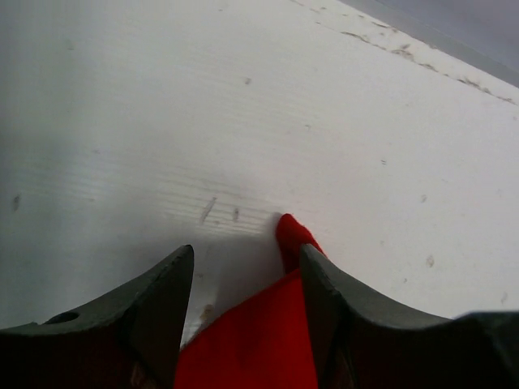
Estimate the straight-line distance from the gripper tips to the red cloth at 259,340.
0.058 m.
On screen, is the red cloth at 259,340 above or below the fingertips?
Below.
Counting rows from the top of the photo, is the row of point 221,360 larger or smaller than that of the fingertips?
Larger.
